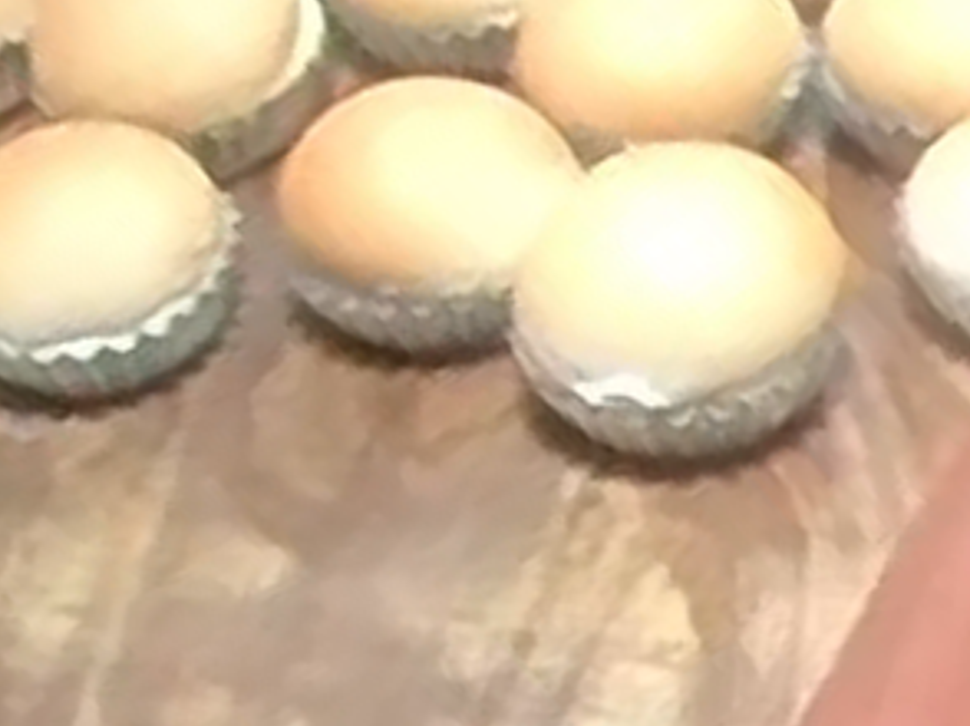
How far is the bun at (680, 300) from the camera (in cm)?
73.7
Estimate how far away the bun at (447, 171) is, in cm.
76.0
